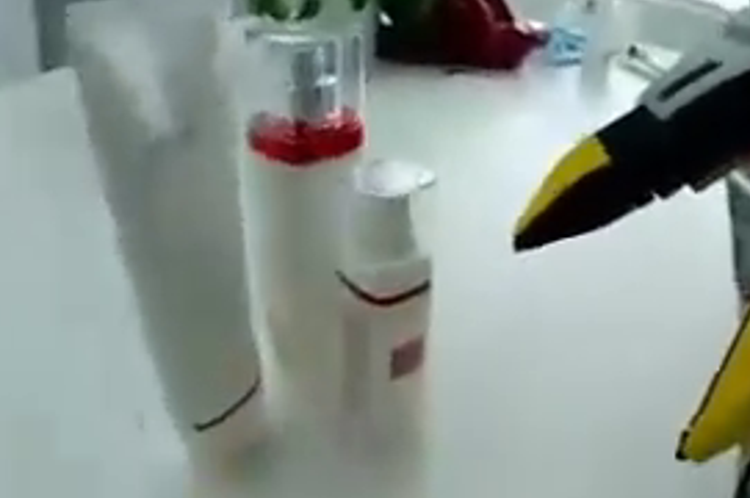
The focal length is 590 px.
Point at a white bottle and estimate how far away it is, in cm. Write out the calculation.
Position in the image: (386, 269)
Edge pixels: (344, 296), (429, 298)
Span in the image = sqrt((429 - 344)**2 + (298 - 296)**2) = 85 px
Actual span ~ 3.1 cm
Distance = focal length * actual span / span in the image = 590 * 3.1 / 85 = 21.5 cm
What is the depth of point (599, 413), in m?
0.276
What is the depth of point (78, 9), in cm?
12.1
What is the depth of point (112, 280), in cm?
35.9
